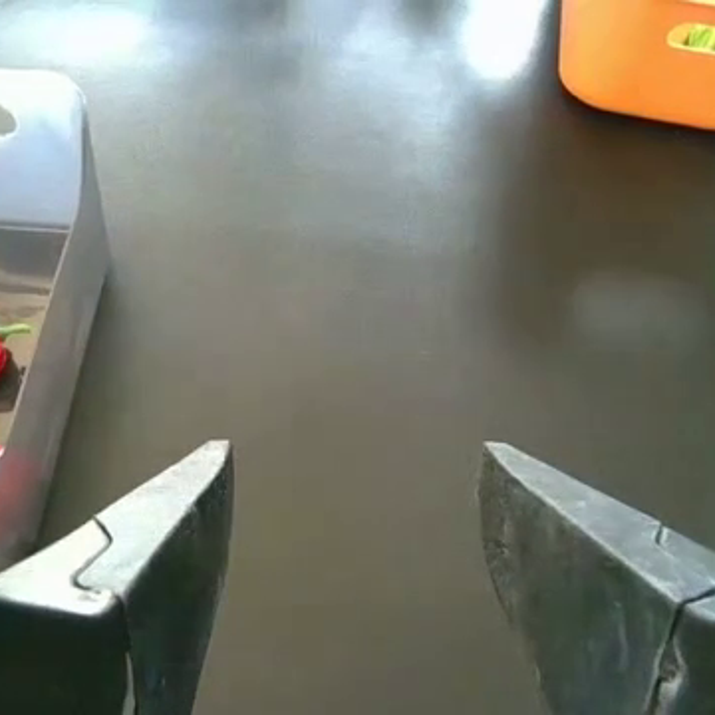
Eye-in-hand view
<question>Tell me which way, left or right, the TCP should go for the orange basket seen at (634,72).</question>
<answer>right</answer>
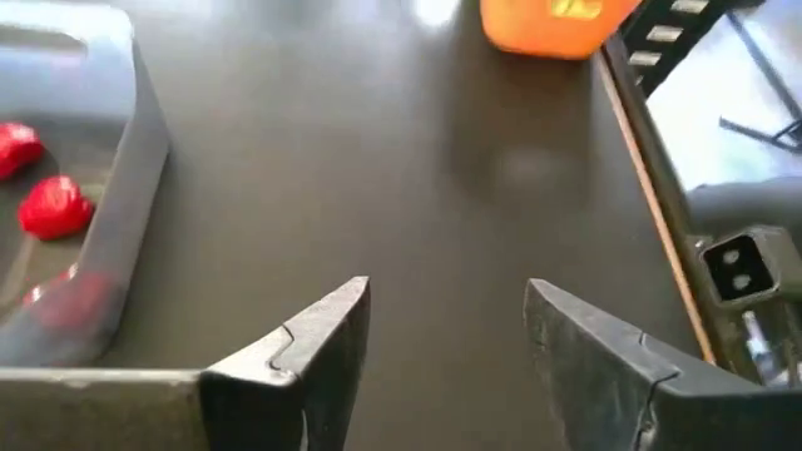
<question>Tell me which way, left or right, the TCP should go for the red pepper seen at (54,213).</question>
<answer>left</answer>
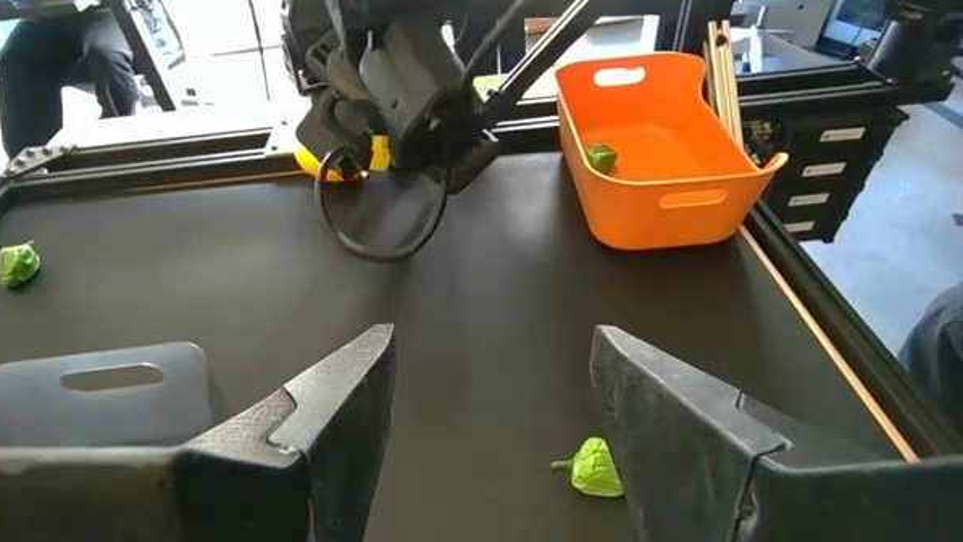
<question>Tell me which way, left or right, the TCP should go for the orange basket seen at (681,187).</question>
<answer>right</answer>
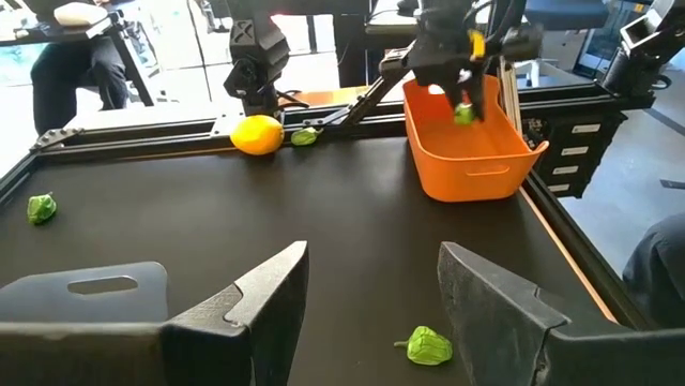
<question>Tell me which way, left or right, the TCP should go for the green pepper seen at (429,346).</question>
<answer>right</answer>
